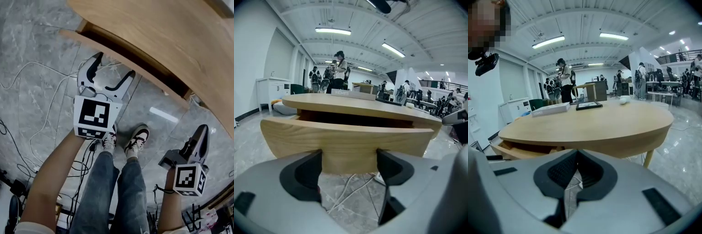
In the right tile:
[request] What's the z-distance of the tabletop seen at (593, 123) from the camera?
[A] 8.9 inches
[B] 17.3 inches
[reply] A
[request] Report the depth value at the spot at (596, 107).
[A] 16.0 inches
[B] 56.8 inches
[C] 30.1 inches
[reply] A
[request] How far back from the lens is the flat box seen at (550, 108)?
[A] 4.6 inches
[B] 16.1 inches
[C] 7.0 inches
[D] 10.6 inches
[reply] B
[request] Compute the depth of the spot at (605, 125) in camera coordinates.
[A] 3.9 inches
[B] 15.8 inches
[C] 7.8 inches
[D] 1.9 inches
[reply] C
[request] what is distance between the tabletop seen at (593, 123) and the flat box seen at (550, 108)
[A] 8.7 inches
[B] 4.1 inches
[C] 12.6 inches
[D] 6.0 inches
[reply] C
